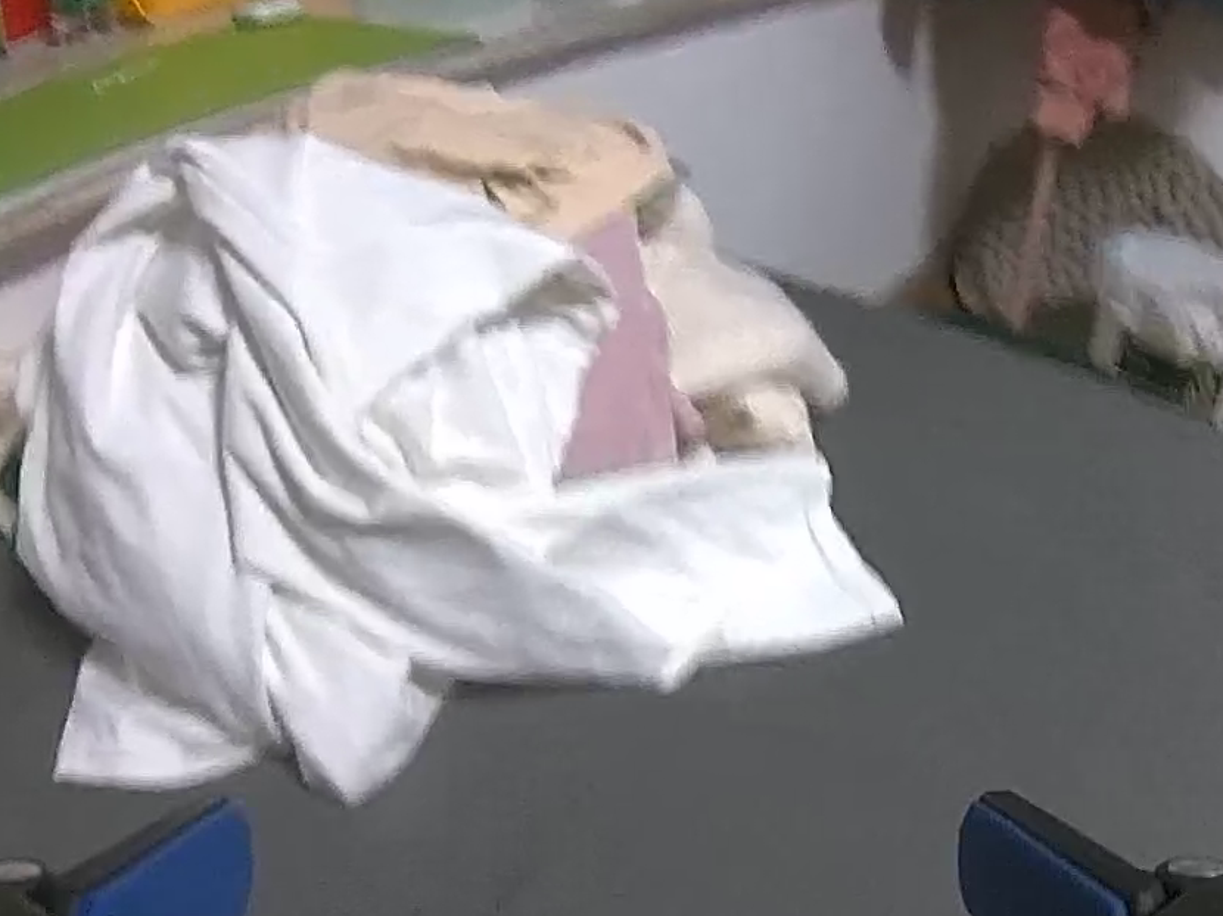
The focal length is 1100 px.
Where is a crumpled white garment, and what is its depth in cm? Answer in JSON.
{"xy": [354, 467], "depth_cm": 38.8}
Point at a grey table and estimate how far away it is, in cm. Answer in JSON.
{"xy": [1029, 644], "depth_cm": 48.9}
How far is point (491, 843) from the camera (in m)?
0.410
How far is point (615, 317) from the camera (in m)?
0.473
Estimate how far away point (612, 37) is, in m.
0.919
